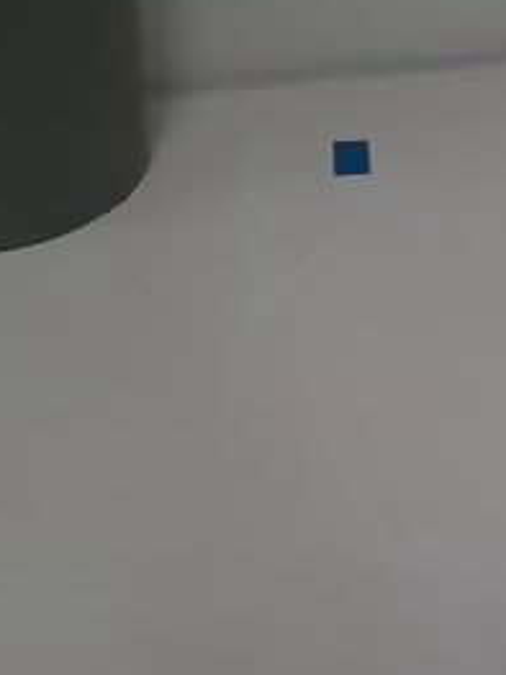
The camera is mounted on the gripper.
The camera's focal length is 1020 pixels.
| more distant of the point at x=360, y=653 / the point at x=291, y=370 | The point at x=291, y=370 |
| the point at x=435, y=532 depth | 33.5 cm |
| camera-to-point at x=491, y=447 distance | 36.0 cm |
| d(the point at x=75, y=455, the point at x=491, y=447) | 15.6 cm |
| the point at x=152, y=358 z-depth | 43.5 cm |
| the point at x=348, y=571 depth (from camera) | 33.1 cm |
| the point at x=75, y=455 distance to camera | 39.6 cm |
